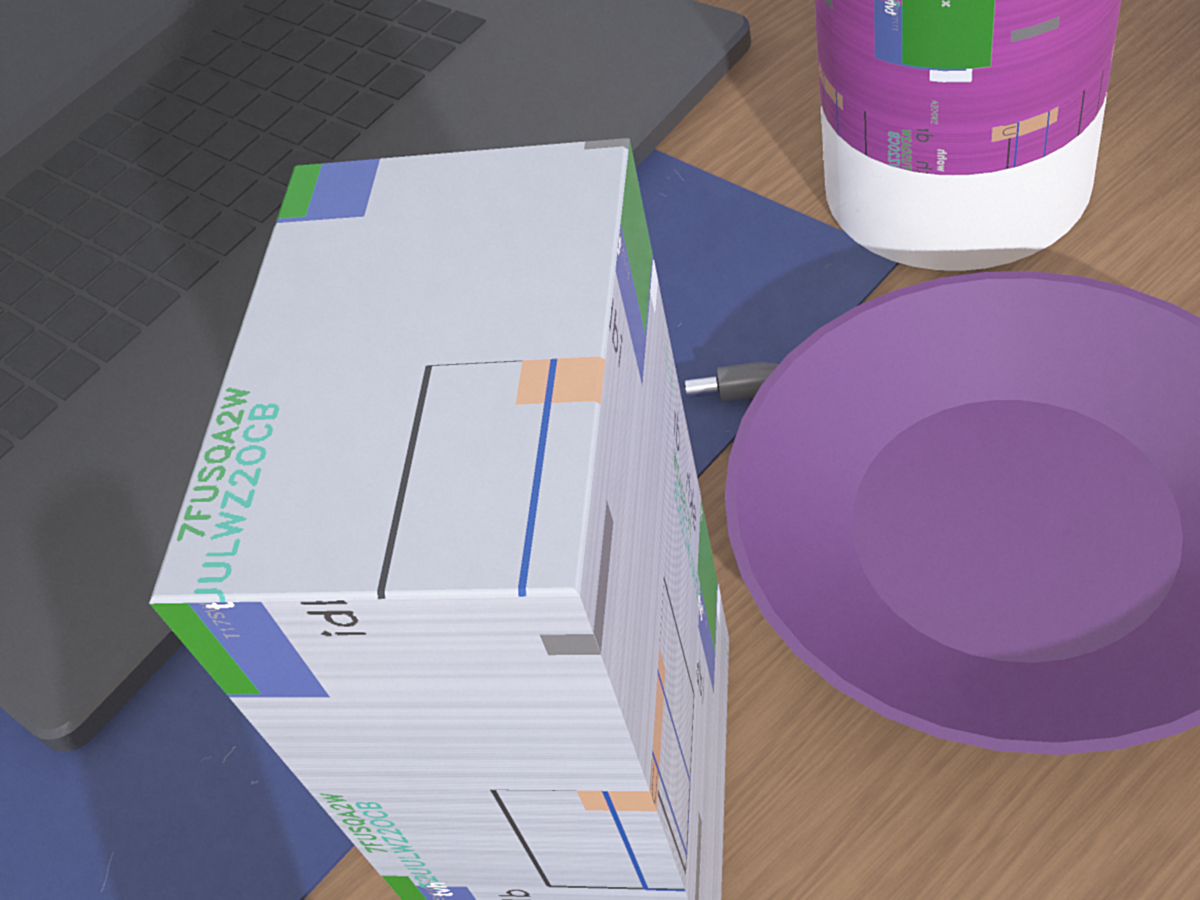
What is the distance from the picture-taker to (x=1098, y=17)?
0.37 m

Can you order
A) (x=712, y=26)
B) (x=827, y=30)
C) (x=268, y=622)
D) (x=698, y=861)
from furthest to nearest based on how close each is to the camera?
1. (x=712, y=26)
2. (x=827, y=30)
3. (x=698, y=861)
4. (x=268, y=622)

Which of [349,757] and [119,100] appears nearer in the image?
[349,757]

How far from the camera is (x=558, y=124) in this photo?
0.49 m

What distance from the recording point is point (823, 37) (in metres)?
0.40

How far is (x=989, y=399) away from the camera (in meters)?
0.39

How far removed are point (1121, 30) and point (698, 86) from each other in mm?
155

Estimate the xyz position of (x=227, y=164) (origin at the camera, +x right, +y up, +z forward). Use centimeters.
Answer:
(-14.3, 10.9, 50.9)

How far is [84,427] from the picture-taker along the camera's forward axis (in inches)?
17.17

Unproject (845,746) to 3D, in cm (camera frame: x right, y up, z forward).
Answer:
(6.2, -7.5, 33.8)

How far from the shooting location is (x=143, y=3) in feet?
1.85

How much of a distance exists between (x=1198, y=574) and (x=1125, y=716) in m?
0.05

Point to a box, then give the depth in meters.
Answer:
(467, 531), 0.180 meters

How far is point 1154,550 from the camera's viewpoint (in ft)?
1.15

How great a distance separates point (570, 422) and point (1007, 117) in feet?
0.80

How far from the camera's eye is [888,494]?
37.7 cm

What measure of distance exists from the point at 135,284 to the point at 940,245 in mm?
278

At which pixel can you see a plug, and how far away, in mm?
[731, 381], 403 mm

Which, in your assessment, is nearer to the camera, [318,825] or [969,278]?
[318,825]
